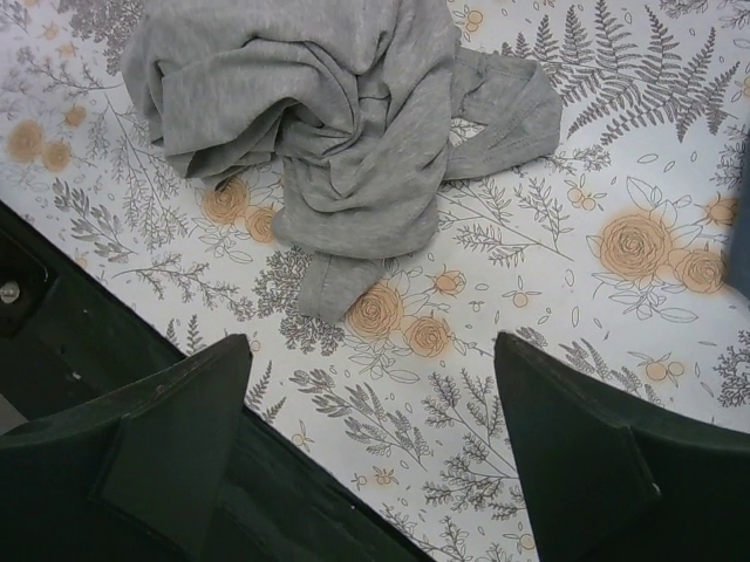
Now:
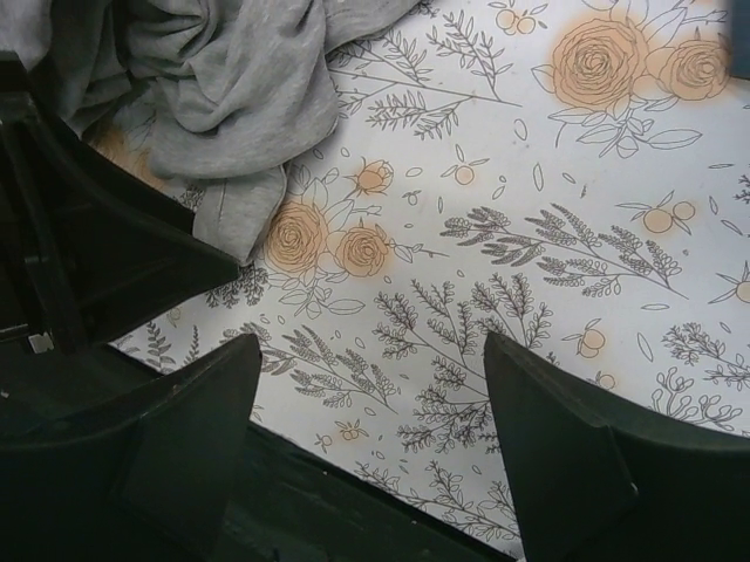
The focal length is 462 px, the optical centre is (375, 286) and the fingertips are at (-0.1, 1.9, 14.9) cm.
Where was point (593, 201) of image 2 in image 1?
[612, 345]
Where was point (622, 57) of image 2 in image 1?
[652, 247]
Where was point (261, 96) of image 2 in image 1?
[384, 205]
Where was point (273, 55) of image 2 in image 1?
[406, 183]
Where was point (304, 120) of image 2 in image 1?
[412, 230]
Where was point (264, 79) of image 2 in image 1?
[392, 195]
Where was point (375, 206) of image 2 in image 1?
[445, 304]
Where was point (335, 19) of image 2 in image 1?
[451, 163]
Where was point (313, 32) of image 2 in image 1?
[437, 172]
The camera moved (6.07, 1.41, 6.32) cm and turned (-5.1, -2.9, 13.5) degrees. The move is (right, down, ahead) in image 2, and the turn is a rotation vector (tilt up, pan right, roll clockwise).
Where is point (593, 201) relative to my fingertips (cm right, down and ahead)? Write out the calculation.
In image 1: (612, 345)
Lens distortion: small
Without the rotation = (612, 345) rotated by (5.1, 2.9, -13.5) degrees = (644, 244)
Shift in x = 644 - 593 = 51 px
Pixels from centre = 644 - 375 = 269 px
Depth = (focal length * move right - pixels from centre * move ahead) / shift = (462 * 6.07 - 269 * 6.32) / 51 = (2804.34 - 1700.08) / 51 = 1104.26 / 51 = 21.7 cm
Right of the camera = (x - centre x) * depth / focal length = (593 - 375) * 21.7 / 462 = 10.2 cm
Down from the camera = (y - centre y) * depth / focal length = (201 - 286) * 21.7 / 462 = -4.0 cm
Offset = (right, down, depth) - fingertips = (10.2, -4.0, 21.7) - (-0.1, 1.9, 14.9) = (10.3, -5.9, 6.8) cm
Between the fingers? no
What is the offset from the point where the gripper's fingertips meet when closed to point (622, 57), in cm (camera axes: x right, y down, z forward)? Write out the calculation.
In image 1: (652, 247)
Lens distortion: small
Without the rotation = (652, 247) rotated by (5.1, 2.9, -13.5) degrees = (667, 134)
Shift in y = 134 - 57 = 77 px
Pixels from centre = 134 - 286 = -152 px
Depth = (focal length * move down - pixels from centre * move ahead) / shift = (462 * 1.41 - (-152) * 6.32) / 77 = (651.42 - (-960.64)) / 77 = 1612.06 / 77 = 20.9 cm
Right of the camera ~ 11.4 cm
Down from the camera ~ -10.5 cm
Offset = (right, down, depth) - fingertips = (11.4, -10.5, 20.9) - (-0.1, 1.9, 14.9) = (11.5, -12.4, 6.0) cm
Between the fingers? no
